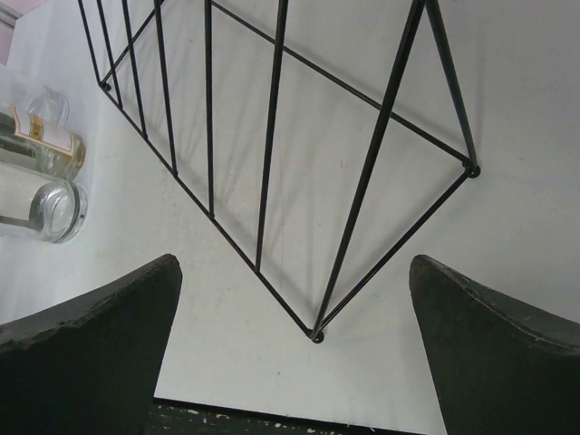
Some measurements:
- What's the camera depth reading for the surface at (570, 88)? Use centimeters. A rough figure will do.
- about 30 cm
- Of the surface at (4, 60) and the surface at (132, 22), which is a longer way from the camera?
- the surface at (4, 60)
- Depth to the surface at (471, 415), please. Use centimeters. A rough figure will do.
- about 10 cm
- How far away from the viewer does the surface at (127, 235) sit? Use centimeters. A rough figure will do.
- about 50 cm
